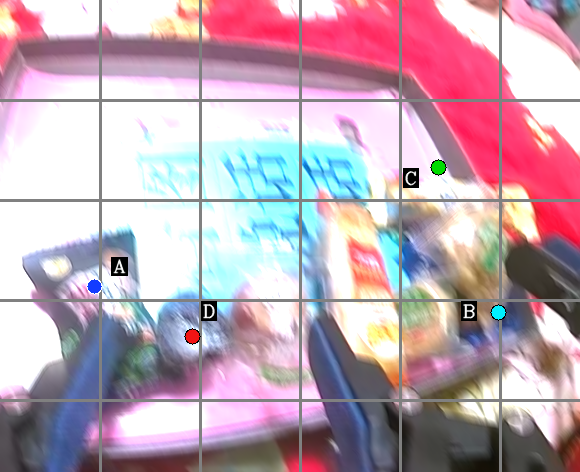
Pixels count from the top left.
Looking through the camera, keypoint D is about 14 cm away.
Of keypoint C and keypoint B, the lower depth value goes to keypoint B.
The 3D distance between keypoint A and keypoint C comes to 25 cm.
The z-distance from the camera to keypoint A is 14 cm.
